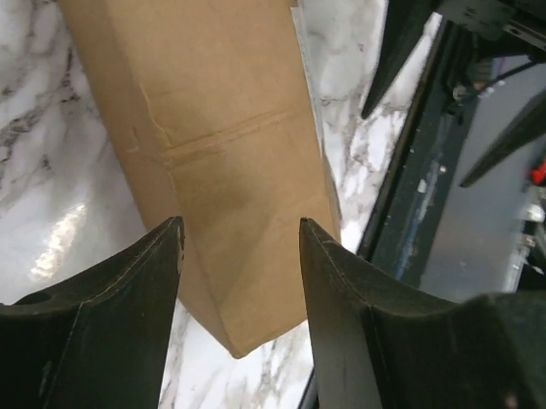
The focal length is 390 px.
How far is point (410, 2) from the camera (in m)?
0.186
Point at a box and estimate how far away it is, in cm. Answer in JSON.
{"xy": [180, 24], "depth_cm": 14.0}
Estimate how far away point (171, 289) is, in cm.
12.4
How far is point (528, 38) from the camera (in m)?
0.205
